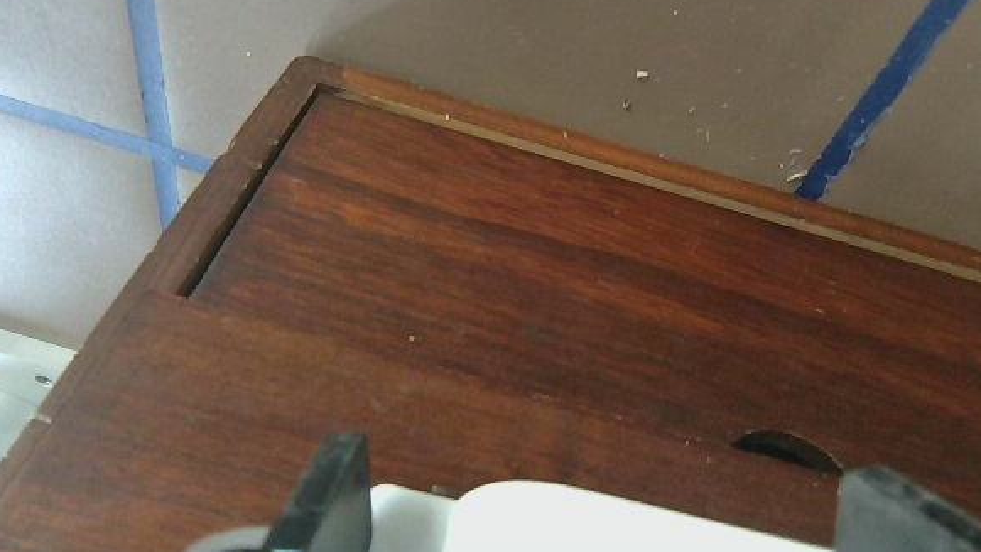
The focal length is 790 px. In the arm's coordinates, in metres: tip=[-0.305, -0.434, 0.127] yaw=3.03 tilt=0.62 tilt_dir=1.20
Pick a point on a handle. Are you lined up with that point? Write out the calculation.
Handle: pixel (586, 551)
Going straight down, the gripper lands at: (661, 70)
Offset right in the picture ≈ -0.001 m
Offset up in the picture ≈ -0.026 m
Picture right, in the arm's axes = (cos(yaw), sin(yaw)) = (cos(3.03), sin(3.03)) = (-0.994, 0.111)
Picture up, in the arm's axes = (-sin(yaw), cos(yaw)) = (-0.111, -0.994)
Move = offset right × picture right + offset up × picture up = -0.001 × (-0.994, 0.111) + (-0.026) × (-0.111, -0.994) = (0.004, 0.026) m
Target = tip + move = (-0.305, -0.434) + (0.004, 0.026) = (-0.301, -0.408) m
Length of the move = √(0.004² + 0.026²) = 0.026 m
Lined up (within 0.02 m)? 0.026 ≥ 0.02, so no
